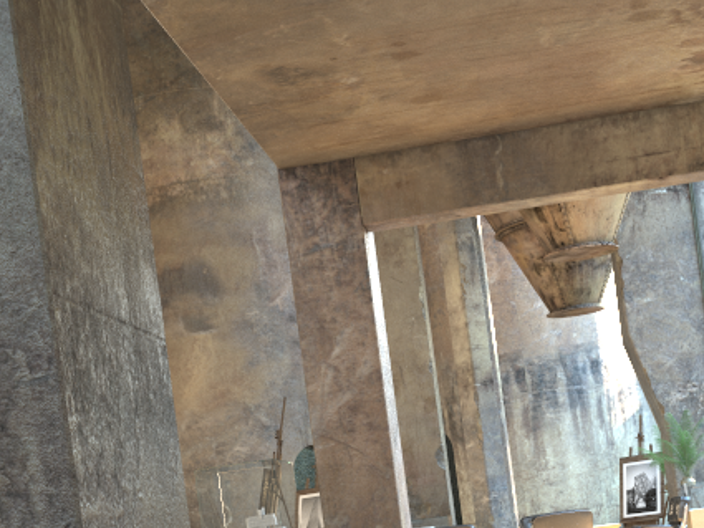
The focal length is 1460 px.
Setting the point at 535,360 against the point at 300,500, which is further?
the point at 535,360

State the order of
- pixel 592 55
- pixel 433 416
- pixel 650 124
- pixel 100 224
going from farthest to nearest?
pixel 433 416
pixel 650 124
pixel 592 55
pixel 100 224

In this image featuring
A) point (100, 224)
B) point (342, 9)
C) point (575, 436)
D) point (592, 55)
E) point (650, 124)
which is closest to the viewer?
point (100, 224)

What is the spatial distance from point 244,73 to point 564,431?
16.1 m

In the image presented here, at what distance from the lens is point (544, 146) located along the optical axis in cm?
1157

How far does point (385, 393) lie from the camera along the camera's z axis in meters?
11.4

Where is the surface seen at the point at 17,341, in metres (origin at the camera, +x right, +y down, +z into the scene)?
(-0.87, 0.20, 3.84)

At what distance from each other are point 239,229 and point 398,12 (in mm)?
17379

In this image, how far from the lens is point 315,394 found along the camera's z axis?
11.5 metres

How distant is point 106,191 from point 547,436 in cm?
2051

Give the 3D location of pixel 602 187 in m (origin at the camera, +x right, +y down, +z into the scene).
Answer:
(1.92, -0.57, 11.46)

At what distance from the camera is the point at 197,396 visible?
83.3 feet

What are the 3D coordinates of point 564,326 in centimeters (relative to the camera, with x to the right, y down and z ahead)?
(359, 106, 2480)

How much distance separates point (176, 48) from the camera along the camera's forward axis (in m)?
26.5

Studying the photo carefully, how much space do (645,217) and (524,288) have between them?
7.16m

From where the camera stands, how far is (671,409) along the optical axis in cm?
1739

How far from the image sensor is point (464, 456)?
24853mm

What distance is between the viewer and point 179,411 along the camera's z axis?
25416mm

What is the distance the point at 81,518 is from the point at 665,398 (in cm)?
1442

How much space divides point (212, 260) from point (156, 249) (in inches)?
40.1

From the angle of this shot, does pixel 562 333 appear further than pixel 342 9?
Yes

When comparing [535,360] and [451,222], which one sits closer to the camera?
[451,222]

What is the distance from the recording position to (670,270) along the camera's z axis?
17.7m
